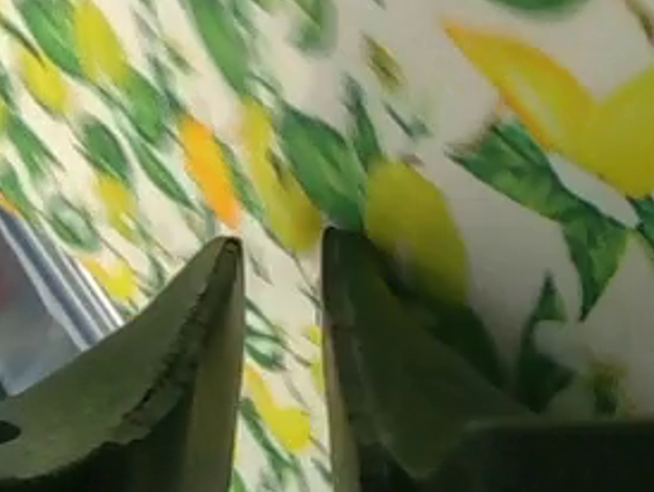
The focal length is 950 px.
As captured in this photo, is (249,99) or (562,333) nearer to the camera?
(562,333)

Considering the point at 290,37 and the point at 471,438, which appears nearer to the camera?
the point at 471,438

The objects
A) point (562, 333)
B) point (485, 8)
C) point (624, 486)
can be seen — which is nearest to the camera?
point (624, 486)

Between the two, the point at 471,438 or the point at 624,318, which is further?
the point at 624,318

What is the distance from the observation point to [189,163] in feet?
0.608

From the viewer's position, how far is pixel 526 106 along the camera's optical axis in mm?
97

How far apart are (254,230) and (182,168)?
2.5 centimetres

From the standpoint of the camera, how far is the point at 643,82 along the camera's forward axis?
83 millimetres

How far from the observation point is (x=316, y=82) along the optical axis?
12.9 centimetres

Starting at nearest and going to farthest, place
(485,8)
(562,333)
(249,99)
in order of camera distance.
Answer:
(485,8) → (562,333) → (249,99)

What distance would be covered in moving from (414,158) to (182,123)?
7.0 cm

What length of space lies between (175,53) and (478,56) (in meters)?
0.079

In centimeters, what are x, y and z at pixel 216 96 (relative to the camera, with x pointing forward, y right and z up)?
(15.9, -1.9, 2.5)

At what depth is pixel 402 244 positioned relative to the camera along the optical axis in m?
0.134

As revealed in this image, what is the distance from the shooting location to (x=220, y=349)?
0.115 meters

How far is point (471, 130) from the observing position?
107mm

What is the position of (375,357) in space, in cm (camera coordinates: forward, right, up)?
(9.5, 0.5, -1.1)

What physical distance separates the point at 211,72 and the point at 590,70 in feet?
0.270

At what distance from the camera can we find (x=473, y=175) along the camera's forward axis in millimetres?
111

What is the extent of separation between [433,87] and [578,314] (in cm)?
3.1

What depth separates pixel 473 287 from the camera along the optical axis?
126 millimetres

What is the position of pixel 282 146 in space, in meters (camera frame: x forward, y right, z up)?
(0.148, -0.007, 0.016)

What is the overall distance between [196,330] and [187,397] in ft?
0.056
